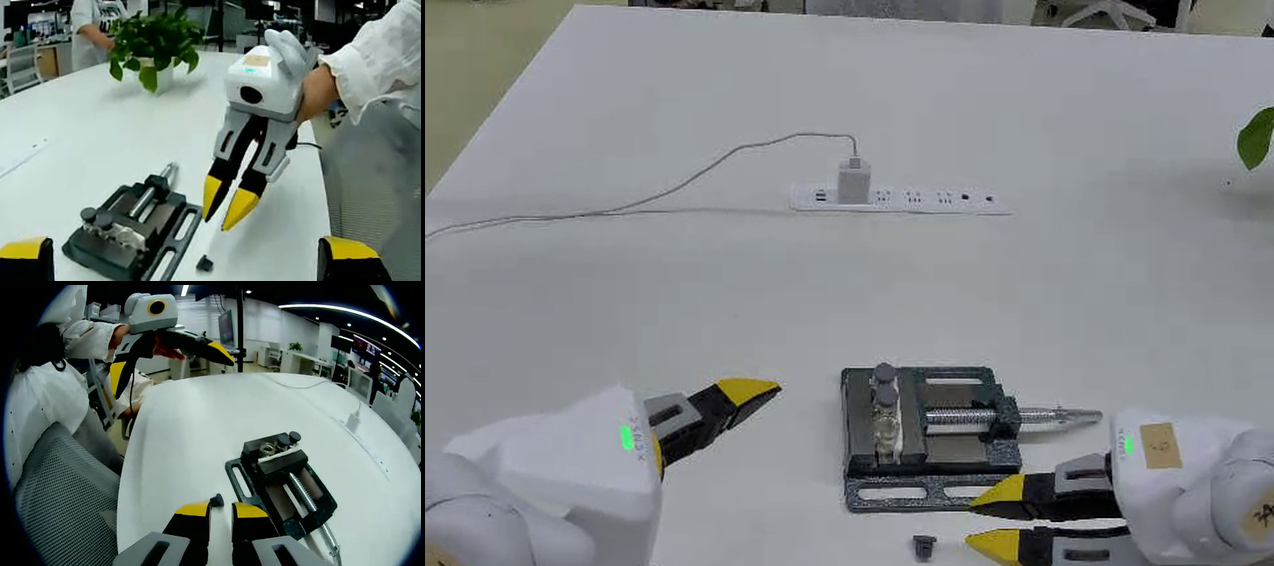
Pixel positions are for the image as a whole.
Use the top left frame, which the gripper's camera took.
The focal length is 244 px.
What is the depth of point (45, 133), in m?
0.567
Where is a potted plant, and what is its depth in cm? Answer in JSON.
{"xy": [154, 49], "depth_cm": 74.5}
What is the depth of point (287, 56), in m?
0.196
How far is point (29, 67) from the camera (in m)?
2.632
